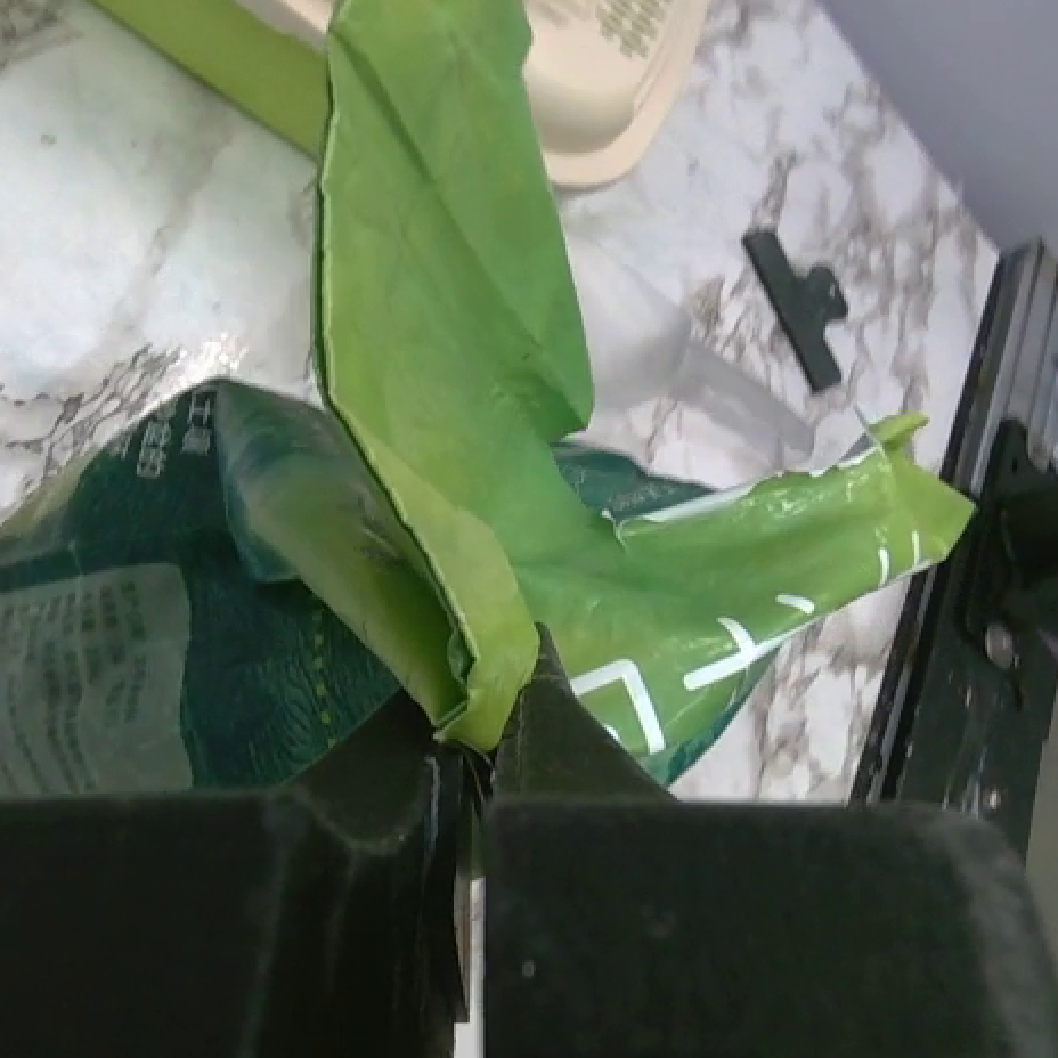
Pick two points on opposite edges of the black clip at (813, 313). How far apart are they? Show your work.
Physical size ≈ 9.4 cm
Edges: (774, 231), (843, 375)
Size in pixels = √((843 - 774)² + (375 - 231)²) = 160 px
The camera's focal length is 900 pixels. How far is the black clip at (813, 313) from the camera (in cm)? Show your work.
Depth = focal length × physical size / size in pixels = 900 × 9.4 / 160 = 52.9 cm
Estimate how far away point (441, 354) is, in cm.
13.3
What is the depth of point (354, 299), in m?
0.105
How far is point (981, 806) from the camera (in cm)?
52.4
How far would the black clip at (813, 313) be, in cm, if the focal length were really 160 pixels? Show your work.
Depth = focal length × physical size / size in pixels = 160 × 9.4 / 160 = 9.4 cm
